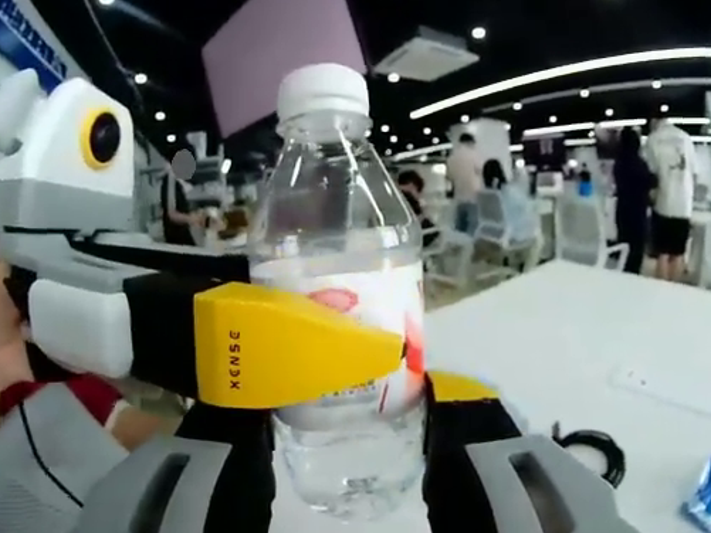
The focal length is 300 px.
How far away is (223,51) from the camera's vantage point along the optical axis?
2.111 ft

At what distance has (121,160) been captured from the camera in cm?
10.1

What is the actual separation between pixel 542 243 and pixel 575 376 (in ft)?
9.060

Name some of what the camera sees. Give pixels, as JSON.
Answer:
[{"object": "long white table", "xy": [626, 318]}, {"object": "black coiled cable", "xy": [591, 452]}]

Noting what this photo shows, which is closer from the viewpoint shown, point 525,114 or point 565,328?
point 565,328

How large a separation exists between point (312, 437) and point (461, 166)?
3.459 m

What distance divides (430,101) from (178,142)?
4010mm

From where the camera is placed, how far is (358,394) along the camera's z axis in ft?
0.267

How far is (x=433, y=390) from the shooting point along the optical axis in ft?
0.297

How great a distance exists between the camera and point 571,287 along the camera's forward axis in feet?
2.309

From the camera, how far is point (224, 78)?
0.692 metres

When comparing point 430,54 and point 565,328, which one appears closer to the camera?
point 565,328

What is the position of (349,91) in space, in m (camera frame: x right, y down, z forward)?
(-0.002, -0.055, 0.083)

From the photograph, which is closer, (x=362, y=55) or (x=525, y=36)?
(x=362, y=55)

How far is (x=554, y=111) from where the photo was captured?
13.616 ft

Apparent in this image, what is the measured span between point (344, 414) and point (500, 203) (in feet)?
9.137

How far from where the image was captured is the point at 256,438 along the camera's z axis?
2.64 inches

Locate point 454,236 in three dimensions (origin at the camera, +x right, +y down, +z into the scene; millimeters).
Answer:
(951, -281, 2761)
